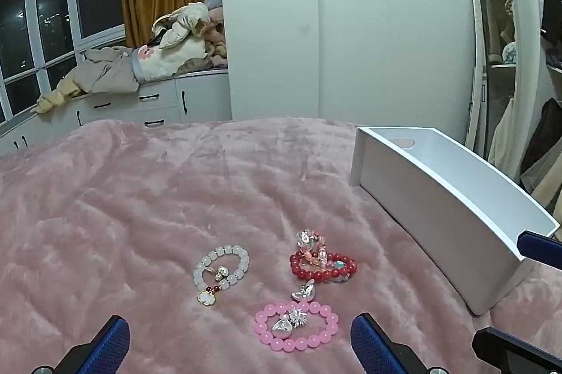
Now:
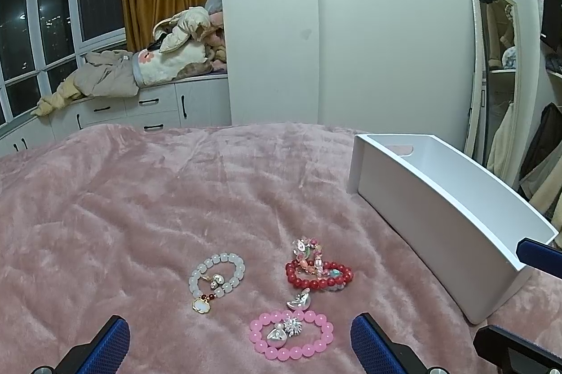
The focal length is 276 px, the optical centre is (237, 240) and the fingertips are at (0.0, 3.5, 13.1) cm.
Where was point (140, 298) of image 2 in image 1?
[144, 293]
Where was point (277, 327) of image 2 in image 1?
[282, 318]
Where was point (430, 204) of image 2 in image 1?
[430, 195]
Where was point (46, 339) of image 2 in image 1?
[51, 335]
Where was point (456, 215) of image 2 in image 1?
[458, 206]
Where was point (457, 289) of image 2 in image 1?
[460, 280]
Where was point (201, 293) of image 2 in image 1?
[206, 286]
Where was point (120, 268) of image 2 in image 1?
[124, 263]
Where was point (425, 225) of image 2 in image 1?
[426, 216]
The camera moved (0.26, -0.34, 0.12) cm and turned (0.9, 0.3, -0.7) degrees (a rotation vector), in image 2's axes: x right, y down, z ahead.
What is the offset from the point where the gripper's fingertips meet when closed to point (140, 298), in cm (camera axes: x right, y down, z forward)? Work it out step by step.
Same point in image 1: (144, 293)
Lens distortion: small
Without the rotation = (144, 293) rotated by (-0.9, -0.3, 0.7) degrees = (141, 296)
Shift in y = 296 - 298 = -2 px, too small to triangulate
Depth by eye ≈ 28.7 cm
Right of the camera ≈ -10.7 cm
Down from the camera ≈ 6.5 cm
From the fingertips = (right, down, depth) - fingertips = (-10.7, 6.5, 28.7) - (0.0, 3.5, 13.1) = (-10.7, 3.0, 15.6) cm
If I closed now, would that point be between the fingertips? no
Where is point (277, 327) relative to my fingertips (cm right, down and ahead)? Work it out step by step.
Same point in image 1: (282, 318)
Lens distortion: small
Without the rotation = (282, 318) rotated by (-0.9, -0.3, 0.7) degrees = (280, 323)
Shift in y = 323 - 327 = -4 px, too small to triangulate
Depth by eye ≈ 25.6 cm
Right of the camera ≈ 3.9 cm
Down from the camera ≈ 8.4 cm
From the fingertips = (right, down, depth) - fingertips = (3.9, 8.4, 25.6) - (0.0, 3.5, 13.1) = (3.9, 4.9, 12.5) cm
If I closed now, would that point be between the fingertips? no
